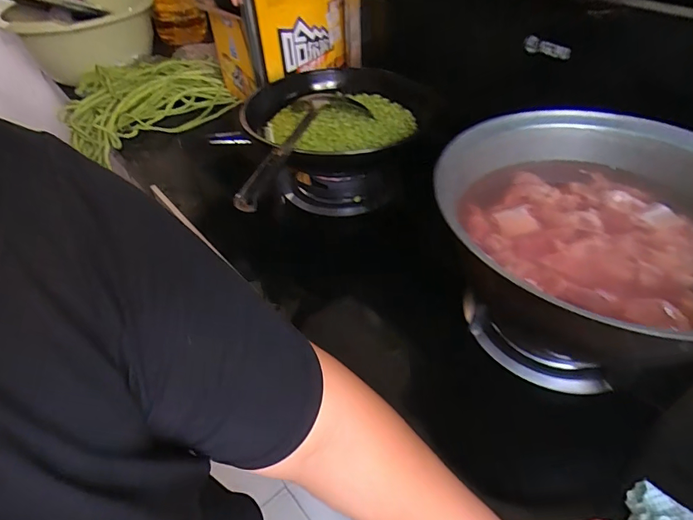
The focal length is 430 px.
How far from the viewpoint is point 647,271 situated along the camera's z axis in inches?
17.40

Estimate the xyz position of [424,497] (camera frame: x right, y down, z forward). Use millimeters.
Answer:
(58, 177, 319)

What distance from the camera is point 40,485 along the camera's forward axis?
0.512ft

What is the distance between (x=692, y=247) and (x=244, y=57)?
0.92 meters

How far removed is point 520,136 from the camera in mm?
560

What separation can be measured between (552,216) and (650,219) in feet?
0.36

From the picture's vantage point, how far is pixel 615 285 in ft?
1.44

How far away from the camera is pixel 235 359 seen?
10.06 inches

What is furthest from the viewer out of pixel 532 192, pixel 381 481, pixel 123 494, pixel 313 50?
pixel 313 50

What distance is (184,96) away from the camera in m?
1.09

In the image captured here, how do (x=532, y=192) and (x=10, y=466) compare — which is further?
(x=532, y=192)

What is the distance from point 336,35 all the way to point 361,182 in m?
0.53

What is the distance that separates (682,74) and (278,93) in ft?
2.14

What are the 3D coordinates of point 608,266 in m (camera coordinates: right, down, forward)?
(0.278, 0.007, 0.455)

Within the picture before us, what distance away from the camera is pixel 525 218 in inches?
19.62

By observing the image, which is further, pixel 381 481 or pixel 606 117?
pixel 606 117

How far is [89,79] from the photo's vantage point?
1.13m

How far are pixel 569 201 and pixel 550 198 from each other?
0.02 m

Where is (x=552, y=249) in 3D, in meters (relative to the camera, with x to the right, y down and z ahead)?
(0.228, -0.011, 0.475)

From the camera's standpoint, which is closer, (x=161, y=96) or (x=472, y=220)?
(x=472, y=220)

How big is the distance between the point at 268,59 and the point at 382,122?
0.55 meters

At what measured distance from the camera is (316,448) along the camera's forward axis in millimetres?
304

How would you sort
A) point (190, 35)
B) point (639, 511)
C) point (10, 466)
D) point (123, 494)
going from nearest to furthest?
point (10, 466) → point (123, 494) → point (639, 511) → point (190, 35)
